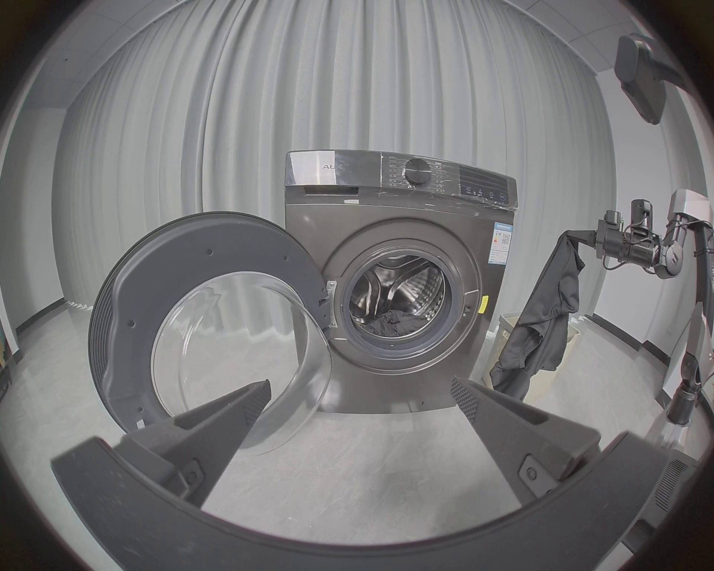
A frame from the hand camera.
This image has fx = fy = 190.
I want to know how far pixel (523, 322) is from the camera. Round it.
about 16 in
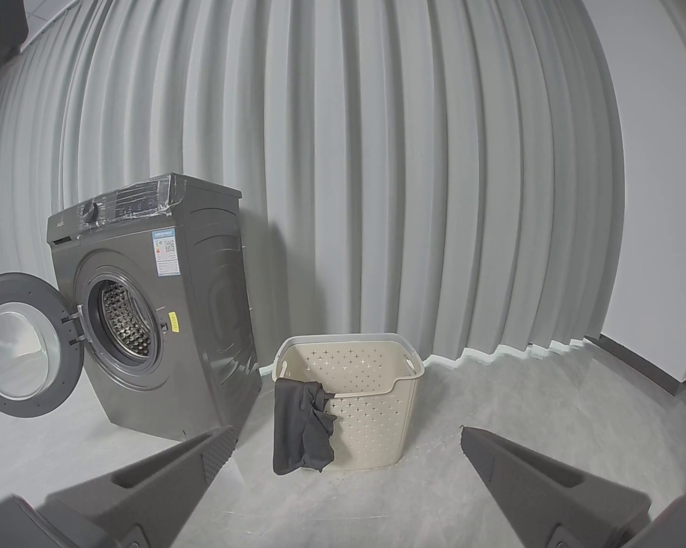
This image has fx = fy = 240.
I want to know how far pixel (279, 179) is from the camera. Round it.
about 40 in
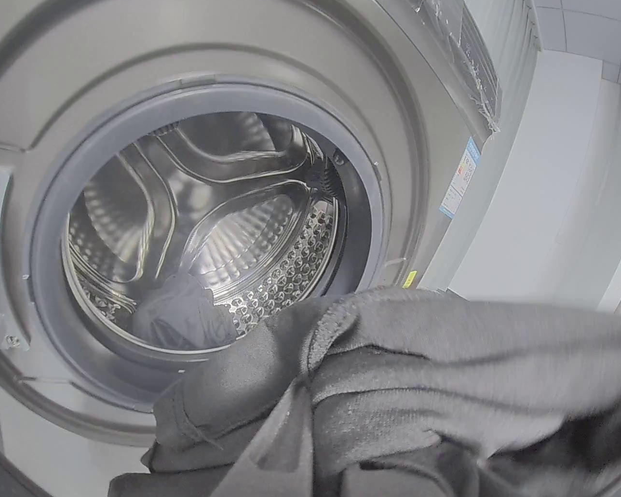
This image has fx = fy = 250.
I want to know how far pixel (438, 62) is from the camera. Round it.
about 7 in
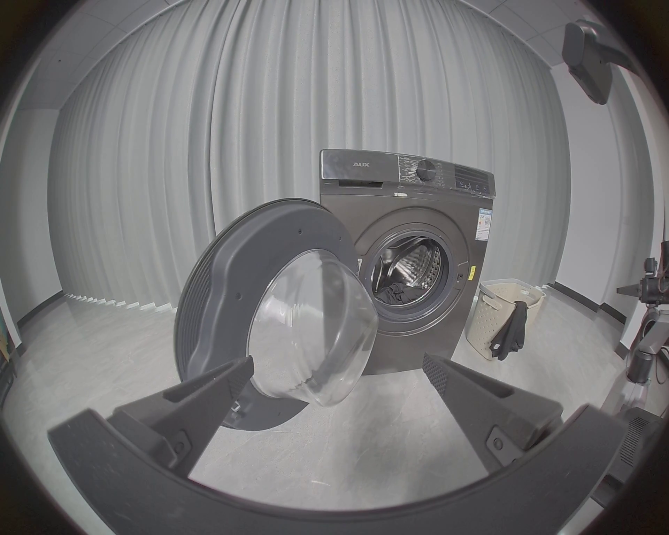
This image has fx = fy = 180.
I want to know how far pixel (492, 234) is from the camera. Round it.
about 44 in
